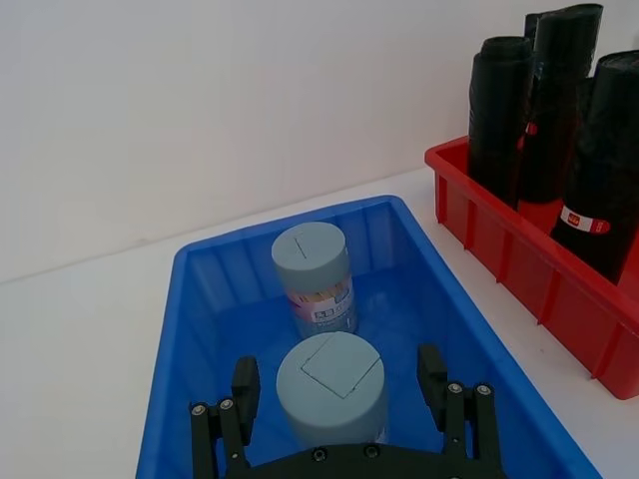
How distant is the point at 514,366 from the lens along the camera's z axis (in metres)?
0.172

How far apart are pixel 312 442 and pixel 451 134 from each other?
0.385 m

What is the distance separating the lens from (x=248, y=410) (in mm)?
156

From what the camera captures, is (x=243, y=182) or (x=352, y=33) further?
(x=243, y=182)

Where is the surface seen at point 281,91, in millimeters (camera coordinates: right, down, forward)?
(-38, -137, 377)

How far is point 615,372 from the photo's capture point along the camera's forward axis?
0.218 metres

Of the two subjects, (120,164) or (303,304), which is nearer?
(303,304)

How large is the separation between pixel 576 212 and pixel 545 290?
53 millimetres

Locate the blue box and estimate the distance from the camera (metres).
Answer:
(201, 330), 0.266 metres

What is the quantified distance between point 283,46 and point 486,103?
189mm

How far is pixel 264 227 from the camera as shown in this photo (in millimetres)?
291

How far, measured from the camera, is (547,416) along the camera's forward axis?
0.154 metres

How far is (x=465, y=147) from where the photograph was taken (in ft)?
1.163

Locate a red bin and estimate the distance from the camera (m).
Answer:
(519, 270), 0.276 m

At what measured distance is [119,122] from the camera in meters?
0.352

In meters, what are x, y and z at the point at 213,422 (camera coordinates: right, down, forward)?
(-0.042, 0.073, 0.151)

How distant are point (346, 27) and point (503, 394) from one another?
329 mm

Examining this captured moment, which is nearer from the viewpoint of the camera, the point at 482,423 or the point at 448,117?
the point at 482,423

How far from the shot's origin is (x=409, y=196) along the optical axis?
42.0 centimetres
